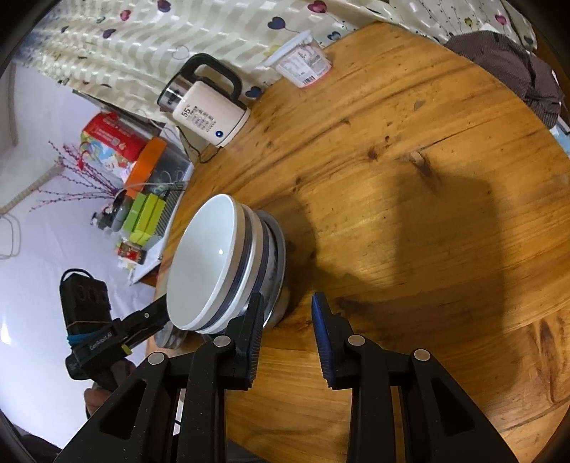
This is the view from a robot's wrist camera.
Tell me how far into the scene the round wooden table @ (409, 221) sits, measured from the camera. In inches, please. Approximately 5.2 in.
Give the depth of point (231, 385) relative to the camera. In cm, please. Approximately 6.5 cm.
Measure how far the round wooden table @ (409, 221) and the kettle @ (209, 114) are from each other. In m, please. Approximately 0.523 m.
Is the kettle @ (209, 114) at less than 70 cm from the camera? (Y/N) Y.
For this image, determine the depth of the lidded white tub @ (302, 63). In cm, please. Approximately 28.7 cm.
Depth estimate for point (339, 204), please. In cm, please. Approximately 18.3 cm.
